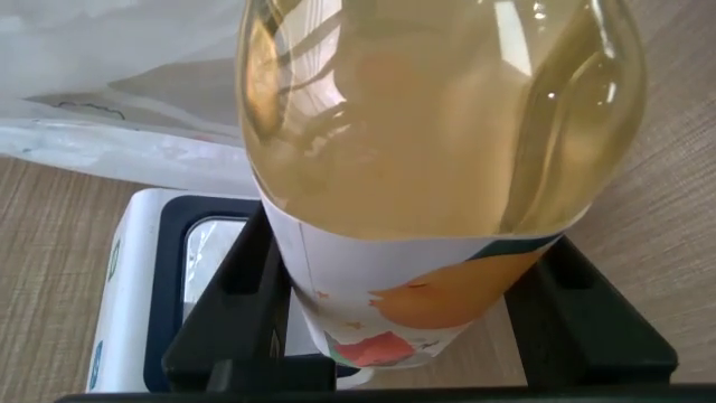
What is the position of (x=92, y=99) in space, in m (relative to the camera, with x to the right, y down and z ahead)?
(-0.182, -0.070, 0.250)

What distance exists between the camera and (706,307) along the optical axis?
0.22 meters

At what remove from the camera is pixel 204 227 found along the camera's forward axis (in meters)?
0.16

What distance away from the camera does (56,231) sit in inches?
7.68

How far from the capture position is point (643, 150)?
0.842 feet

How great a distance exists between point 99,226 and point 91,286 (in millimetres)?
34

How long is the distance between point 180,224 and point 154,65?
153 mm

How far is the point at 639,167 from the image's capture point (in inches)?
10.24

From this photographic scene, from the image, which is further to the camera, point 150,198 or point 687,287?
point 687,287

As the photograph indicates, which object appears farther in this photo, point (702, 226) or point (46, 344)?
point (702, 226)

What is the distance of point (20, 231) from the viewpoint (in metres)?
0.19

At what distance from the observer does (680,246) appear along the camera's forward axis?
9.20 inches

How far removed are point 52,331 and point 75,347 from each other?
0.01 metres

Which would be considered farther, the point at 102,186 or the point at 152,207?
the point at 102,186

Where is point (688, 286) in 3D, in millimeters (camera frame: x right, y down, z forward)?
(209, 54, 228)

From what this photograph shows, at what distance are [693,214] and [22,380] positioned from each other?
1.229ft

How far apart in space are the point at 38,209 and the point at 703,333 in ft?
1.28

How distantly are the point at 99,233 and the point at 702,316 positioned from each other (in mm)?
357

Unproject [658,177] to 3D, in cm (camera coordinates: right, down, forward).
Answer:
(20.8, -1.6, 24.9)

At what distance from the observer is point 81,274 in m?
0.19

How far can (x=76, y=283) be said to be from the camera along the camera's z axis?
186 mm
